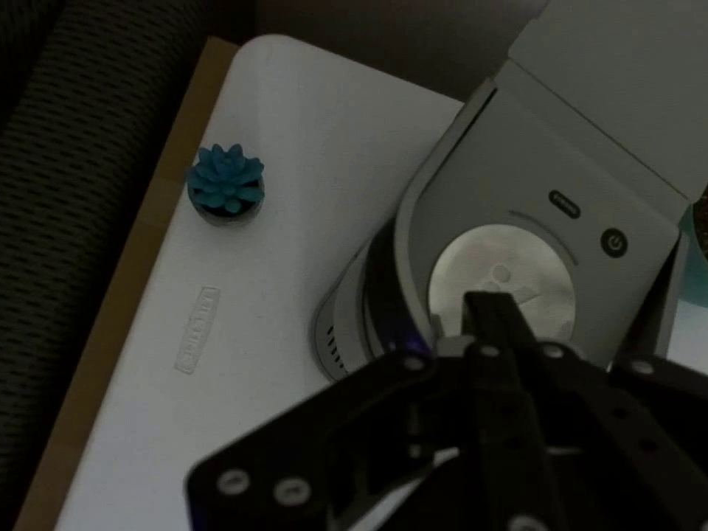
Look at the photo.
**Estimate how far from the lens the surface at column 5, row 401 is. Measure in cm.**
about 52 cm

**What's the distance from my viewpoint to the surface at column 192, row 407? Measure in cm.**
about 48 cm

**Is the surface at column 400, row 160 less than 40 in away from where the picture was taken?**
yes

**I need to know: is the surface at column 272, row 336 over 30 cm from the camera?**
yes

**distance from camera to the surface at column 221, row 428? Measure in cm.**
about 48 cm

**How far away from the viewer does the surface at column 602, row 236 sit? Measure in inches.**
about 9 in

